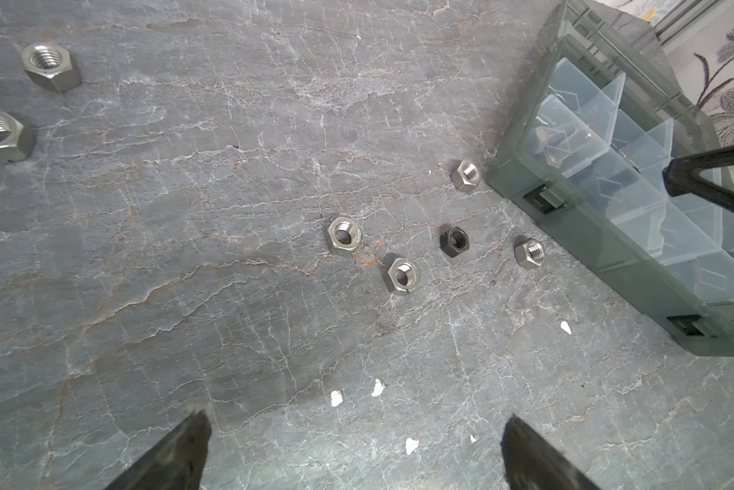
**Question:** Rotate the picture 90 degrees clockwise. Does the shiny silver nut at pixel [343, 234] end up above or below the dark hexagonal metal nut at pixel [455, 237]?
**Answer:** above

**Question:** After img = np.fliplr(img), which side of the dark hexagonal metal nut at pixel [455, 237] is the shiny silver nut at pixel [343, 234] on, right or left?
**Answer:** right

